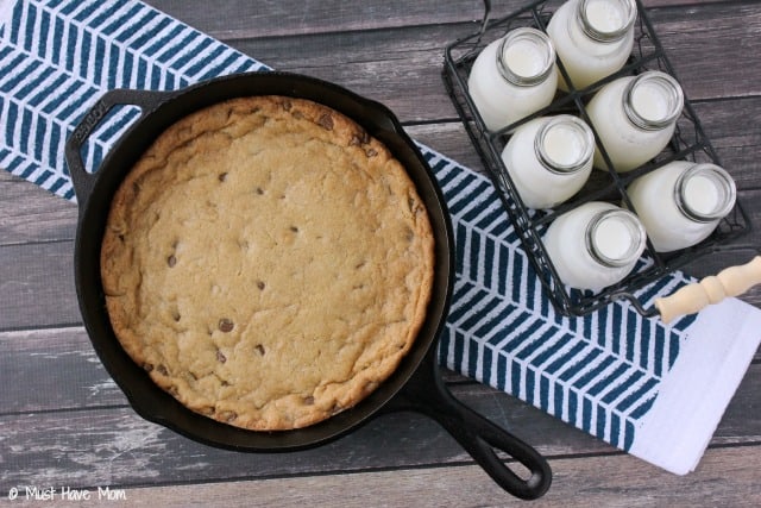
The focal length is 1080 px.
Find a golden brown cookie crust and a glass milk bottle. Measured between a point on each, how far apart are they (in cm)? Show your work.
Golden brown cookie crust: pixel (268, 263), depth ≈ 77.4 cm
Glass milk bottle: pixel (681, 202), depth ≈ 73.5 cm
Offset in the image plane ≈ 28.9 cm
Depth offset = 77.4 − 73.5 = 3.9 cm
Straight-line distance = √(offset in the image plane² + depth offset²) = √(28.9² + 3.9²) = 29.2 cm
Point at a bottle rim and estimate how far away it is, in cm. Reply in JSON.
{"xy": [721, 187], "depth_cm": 73.8}
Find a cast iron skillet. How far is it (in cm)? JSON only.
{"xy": [408, 372], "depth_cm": 76.3}
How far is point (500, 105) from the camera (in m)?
0.771
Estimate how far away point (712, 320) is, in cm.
84.7
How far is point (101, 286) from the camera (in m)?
0.771
